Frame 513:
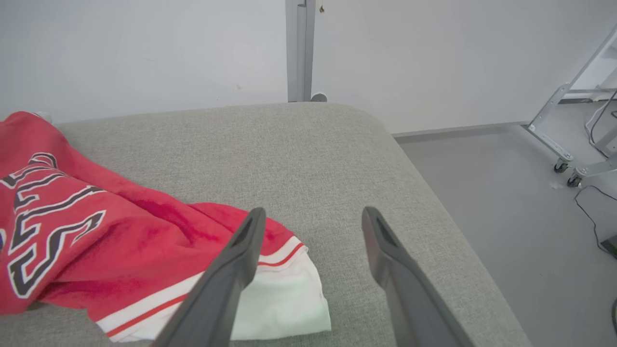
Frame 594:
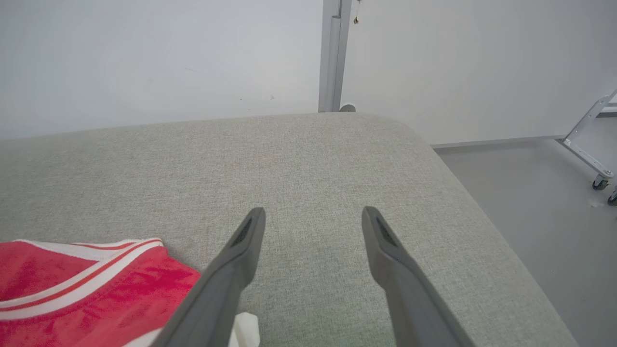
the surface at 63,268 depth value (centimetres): 16.3
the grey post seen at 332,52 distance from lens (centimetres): 49.0
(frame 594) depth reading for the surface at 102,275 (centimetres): 16.0
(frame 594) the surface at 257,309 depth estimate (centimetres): 16.3
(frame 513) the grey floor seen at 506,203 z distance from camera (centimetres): 72.5
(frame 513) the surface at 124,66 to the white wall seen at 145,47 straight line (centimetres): 5.3
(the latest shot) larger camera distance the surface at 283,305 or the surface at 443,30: surface at 443,30
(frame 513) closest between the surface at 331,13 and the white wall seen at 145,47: white wall seen at 145,47
